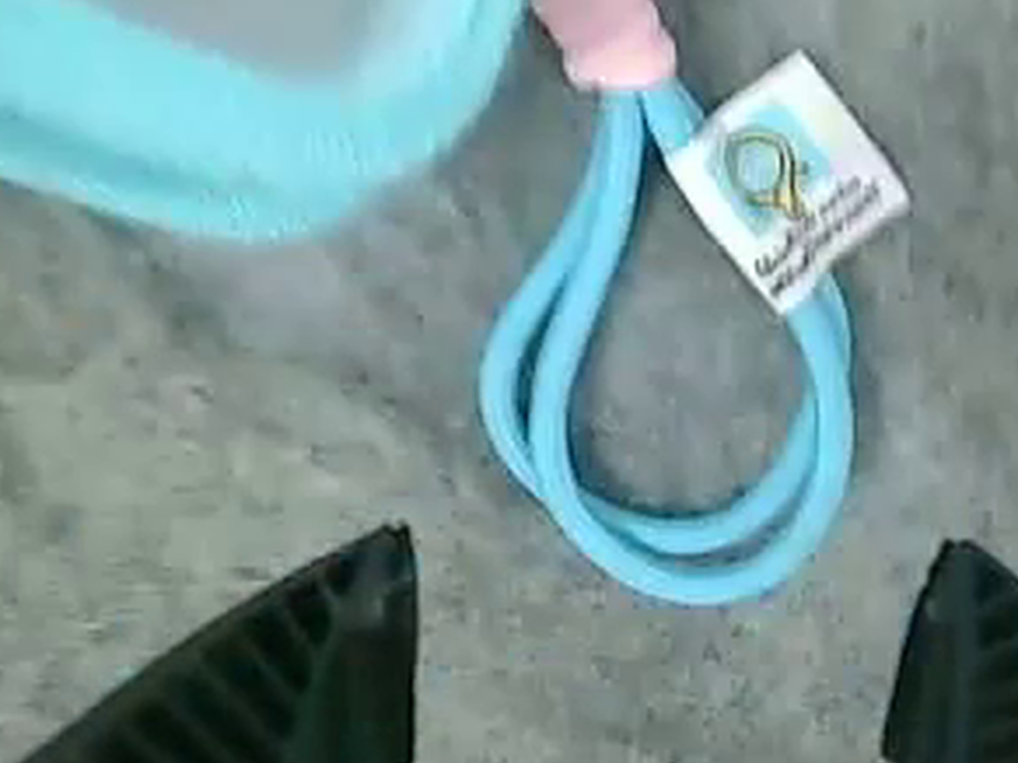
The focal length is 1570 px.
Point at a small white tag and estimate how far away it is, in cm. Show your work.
Pixel: (781, 173)
Edge pixels: (725, 102), (844, 253)
Size in pixels = √((844 − 725)² + (253 − 102)²) = 192 px
Real size ≈ 3.0 cm
Depth = focal length × real size ÷ size in pixels = 1570 × 3.0 ÷ 192 = 24.5 cm
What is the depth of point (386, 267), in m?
0.239
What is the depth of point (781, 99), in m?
0.237
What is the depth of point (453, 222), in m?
0.238
